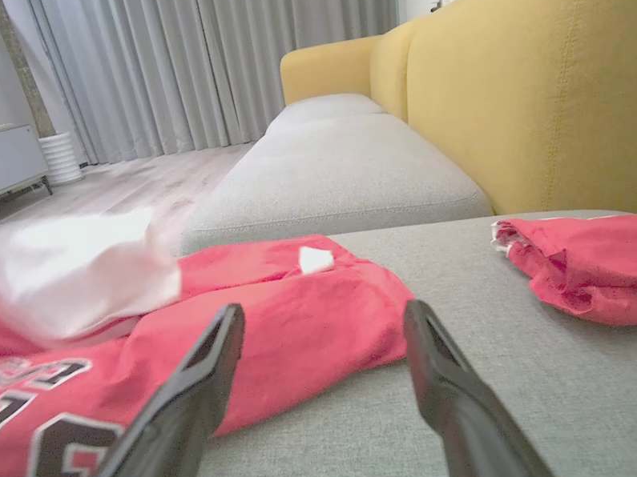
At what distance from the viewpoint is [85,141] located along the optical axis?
3.763 metres

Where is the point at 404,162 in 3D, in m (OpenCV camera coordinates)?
(0.171, -0.151, 0.814)

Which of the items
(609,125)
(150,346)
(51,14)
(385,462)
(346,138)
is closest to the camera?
(385,462)

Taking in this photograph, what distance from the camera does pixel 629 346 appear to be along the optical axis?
0.237 metres

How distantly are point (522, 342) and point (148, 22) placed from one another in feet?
13.094

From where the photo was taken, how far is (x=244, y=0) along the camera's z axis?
11.074ft

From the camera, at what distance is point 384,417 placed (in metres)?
0.210

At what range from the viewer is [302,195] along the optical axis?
719 millimetres

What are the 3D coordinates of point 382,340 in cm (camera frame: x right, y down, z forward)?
(4.0, 6.3, 23.9)

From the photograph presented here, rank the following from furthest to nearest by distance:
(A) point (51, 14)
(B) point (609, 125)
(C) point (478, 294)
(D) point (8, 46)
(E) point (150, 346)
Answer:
(A) point (51, 14)
(D) point (8, 46)
(B) point (609, 125)
(C) point (478, 294)
(E) point (150, 346)

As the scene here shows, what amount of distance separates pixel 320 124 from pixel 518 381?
126.4 cm

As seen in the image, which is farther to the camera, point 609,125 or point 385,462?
point 609,125

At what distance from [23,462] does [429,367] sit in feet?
0.626

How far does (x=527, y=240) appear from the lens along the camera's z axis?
0.298m

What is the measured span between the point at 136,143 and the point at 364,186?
3612 mm

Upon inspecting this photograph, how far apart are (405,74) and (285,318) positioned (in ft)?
5.134

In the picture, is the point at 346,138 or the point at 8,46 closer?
the point at 346,138

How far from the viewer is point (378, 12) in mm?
3402

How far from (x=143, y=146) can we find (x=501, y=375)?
405.7cm

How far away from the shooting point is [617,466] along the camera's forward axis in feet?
0.560

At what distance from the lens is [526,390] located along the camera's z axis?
214 mm

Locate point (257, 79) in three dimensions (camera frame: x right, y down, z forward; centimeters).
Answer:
(-52.7, -136.3, 357.8)
